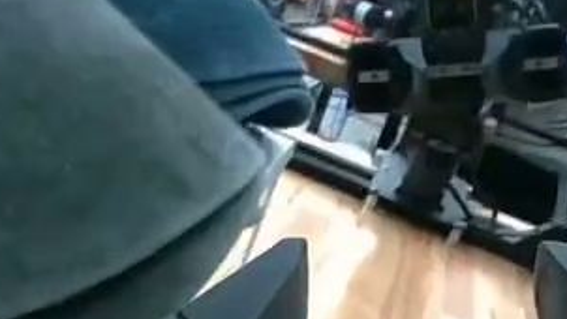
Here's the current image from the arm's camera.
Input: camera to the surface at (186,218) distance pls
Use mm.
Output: Roughly 134 mm
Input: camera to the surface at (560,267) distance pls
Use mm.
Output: Roughly 87 mm
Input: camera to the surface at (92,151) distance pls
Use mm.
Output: Roughly 127 mm
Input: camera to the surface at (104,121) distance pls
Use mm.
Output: Roughly 131 mm
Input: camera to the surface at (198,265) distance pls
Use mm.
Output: Roughly 137 mm
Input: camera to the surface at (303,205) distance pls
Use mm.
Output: Roughly 604 mm
